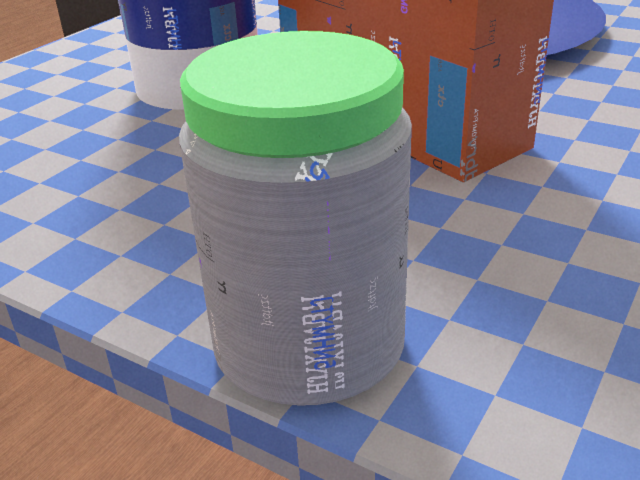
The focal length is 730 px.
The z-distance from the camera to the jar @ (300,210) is 21 cm.
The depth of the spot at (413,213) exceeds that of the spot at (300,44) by 13 cm.
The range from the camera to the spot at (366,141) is 21 cm.
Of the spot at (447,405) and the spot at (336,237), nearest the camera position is the spot at (336,237).
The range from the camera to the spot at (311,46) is 23 cm.
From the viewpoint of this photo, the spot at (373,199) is 21 cm away.
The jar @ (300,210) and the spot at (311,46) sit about 6 cm from each other.
